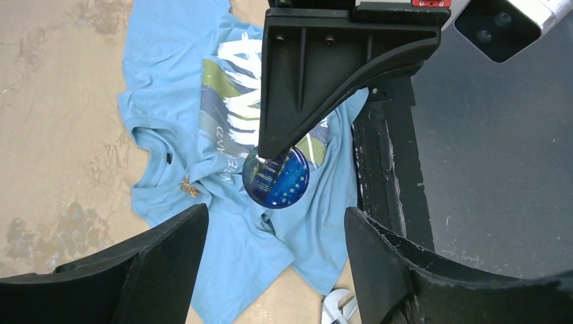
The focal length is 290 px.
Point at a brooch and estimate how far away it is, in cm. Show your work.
Location: (280, 181)
Endpoints: (243, 179), (309, 177)
Apparent size = √((309 − 243)² + (179 − 177)²) = 66 px
Real size ≈ 4.3 cm
Depth = focal length × real size / apparent size = 290 × 4.3 / 66 = 18.9 cm
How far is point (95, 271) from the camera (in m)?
0.068
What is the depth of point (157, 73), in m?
0.507
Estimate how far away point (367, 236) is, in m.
0.103
